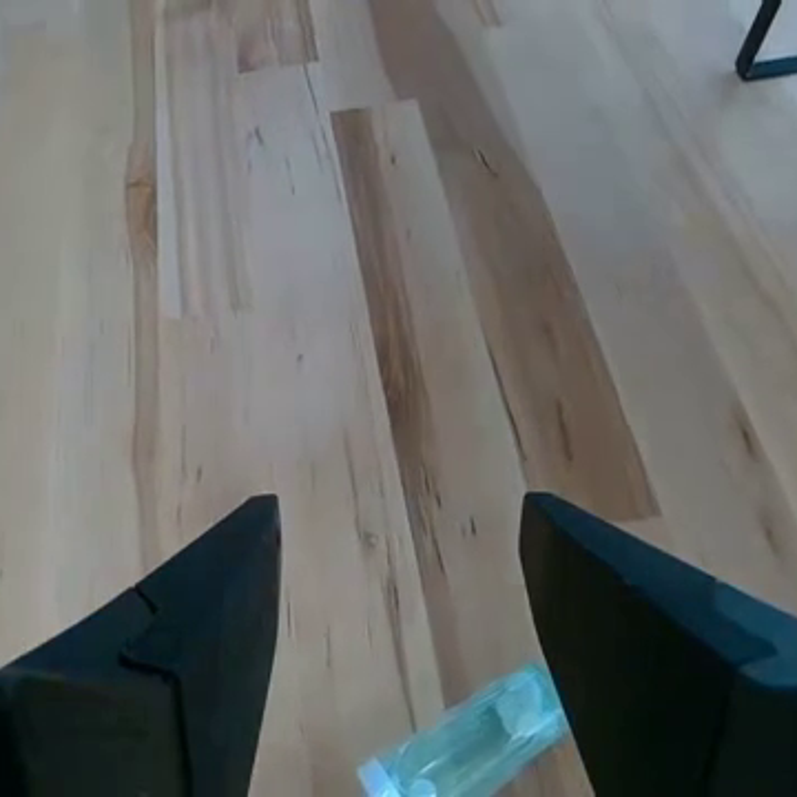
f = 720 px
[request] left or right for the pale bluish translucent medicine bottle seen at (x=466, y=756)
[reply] right
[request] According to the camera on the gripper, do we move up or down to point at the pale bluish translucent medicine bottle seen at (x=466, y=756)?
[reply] down
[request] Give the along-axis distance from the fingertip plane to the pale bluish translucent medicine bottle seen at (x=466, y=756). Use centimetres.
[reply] 6.1 cm
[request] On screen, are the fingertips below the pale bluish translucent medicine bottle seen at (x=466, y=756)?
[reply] no
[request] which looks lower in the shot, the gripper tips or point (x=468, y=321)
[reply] the gripper tips
